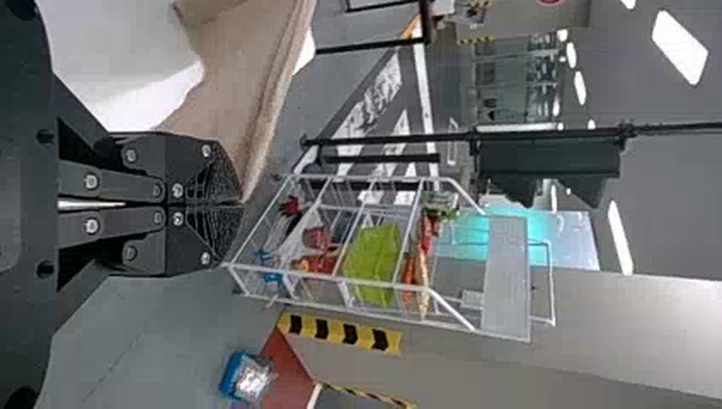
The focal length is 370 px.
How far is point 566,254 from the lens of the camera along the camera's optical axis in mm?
2393

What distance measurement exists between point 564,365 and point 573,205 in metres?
6.745

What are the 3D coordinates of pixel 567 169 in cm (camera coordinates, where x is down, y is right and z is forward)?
(-18.2, 109.8, 200.5)

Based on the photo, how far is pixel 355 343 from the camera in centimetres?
217.7

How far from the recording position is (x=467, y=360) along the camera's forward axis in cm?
195.2

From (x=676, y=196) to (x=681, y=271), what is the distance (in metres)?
0.731

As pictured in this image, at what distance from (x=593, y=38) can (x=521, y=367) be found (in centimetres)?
719.5

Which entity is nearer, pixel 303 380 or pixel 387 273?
pixel 387 273

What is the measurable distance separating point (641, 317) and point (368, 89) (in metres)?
2.836

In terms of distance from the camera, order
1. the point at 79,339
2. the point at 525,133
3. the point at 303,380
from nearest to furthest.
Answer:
the point at 79,339 < the point at 525,133 < the point at 303,380

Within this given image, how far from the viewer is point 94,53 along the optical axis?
52.4cm

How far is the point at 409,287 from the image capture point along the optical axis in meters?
1.491

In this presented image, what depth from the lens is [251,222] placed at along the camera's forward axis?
2.071 metres

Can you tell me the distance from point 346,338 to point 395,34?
11.744 feet

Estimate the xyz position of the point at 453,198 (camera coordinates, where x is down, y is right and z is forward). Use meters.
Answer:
(-0.023, 0.453, 1.924)

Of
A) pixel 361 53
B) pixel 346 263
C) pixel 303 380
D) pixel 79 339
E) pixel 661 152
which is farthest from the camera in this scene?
pixel 661 152

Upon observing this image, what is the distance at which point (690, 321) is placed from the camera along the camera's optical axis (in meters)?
1.818

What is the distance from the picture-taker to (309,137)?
2650 mm

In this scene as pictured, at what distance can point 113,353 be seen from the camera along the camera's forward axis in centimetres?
137.3

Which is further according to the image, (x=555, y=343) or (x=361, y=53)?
(x=361, y=53)

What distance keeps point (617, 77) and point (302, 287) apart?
5710 millimetres

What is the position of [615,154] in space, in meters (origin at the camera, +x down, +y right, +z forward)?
(-0.256, 1.310, 1.929)

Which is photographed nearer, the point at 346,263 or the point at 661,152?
the point at 346,263
